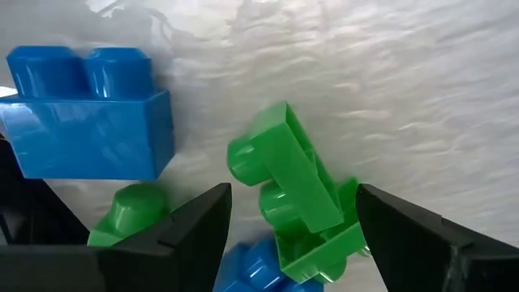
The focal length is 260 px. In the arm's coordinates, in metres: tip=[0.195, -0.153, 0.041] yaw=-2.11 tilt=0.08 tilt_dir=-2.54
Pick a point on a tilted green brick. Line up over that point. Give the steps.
Tilted green brick: at (296, 191)
Spot straight below the gripper: (283, 186)
Offset right in the picture ≈ 0.005 m
Offset up in the picture ≈ -0.003 m
Picture right, in the arm's axes = (cos(yaw), sin(yaw)) = (cos(-2.11), sin(-2.11)) = (-0.513, -0.858)
Picture up, in the arm's axes = (-sin(yaw), cos(yaw)) = (0.858, -0.513)
Move = offset right × picture right + offset up × picture up = 0.005 × (-0.513, -0.858) + (-0.003) × (0.858, -0.513) = (-0.005, -0.003) m
New position = tip + move = (0.195, -0.153) + (-0.005, -0.003) = (0.190, -0.156) m
Length of the move = √((-0.005)² + (-0.003)²) = 0.006 m
Lined up to begin with (within 0.02 m)? 0.006 < 0.02, so yes
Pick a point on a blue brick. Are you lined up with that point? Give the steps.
Blue brick: at (87, 114)
Spot straight below the gripper: (283, 186)
Offset right in the picture ≈ -0.079 m
Offset up in the picture ≈ 0.032 m
Picture right, in the arm's axes = (cos(yaw), sin(yaw)) = (cos(-2.11), sin(-2.11)) = (-0.513, -0.858)
Picture up, in the arm's axes = (-sin(yaw), cos(yaw)) = (0.858, -0.513)
Move = offset right × picture right + offset up × picture up = -0.079 × (-0.513, -0.858) + 0.032 × (0.858, -0.513) = (0.068, 0.051) m
New position = tip + move = (0.195, -0.153) + (0.068, 0.051) = (0.263, -0.102) m
Length of the move = √(0.068² + 0.051²) = 0.085 m
Lined up (within 0.02 m)? 0.085 ≥ 0.02, so no
